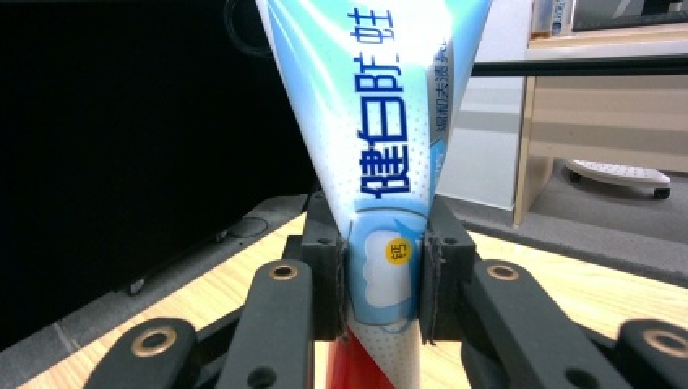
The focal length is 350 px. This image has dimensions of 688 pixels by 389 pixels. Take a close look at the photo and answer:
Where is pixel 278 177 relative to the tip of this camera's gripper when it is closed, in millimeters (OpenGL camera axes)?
(-319, 86, -1572)

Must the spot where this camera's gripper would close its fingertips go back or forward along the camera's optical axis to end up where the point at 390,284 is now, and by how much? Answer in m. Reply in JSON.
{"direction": "back", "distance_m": 0.030}

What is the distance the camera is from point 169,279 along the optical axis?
4.452 ft

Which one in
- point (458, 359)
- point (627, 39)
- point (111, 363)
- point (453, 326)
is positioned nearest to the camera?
point (111, 363)

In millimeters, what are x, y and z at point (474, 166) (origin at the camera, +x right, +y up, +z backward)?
(545, 116, -1465)

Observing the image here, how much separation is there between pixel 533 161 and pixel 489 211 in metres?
0.27

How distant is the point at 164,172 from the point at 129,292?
0.47 metres

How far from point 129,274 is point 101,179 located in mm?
363

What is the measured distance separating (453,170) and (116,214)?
1.30 m

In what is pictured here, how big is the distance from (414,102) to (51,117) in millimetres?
1213

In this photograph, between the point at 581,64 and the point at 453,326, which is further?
the point at 581,64

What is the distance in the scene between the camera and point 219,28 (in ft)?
4.17

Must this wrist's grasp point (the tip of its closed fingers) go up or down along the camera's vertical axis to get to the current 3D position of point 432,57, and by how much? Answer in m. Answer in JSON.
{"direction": "up", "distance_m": 0.037}

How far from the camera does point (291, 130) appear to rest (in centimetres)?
165.0

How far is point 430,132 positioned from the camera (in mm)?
80

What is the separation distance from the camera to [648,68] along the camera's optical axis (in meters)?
0.80

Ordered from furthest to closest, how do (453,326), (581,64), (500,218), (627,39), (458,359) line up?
(500,218) > (627,39) > (581,64) > (458,359) > (453,326)

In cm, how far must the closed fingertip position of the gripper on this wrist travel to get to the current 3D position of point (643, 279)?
37.7

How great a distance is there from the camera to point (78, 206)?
105.7cm

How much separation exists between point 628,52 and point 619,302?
3.085ft

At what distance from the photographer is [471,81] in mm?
1320

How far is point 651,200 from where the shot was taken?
1474 mm

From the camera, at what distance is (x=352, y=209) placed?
81 mm

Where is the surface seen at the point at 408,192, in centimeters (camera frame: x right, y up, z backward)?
(1.5, 0.0, -8.1)

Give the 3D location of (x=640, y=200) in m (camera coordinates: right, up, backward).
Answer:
(1.259, -0.026, -1.485)

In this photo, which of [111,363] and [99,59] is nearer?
[111,363]
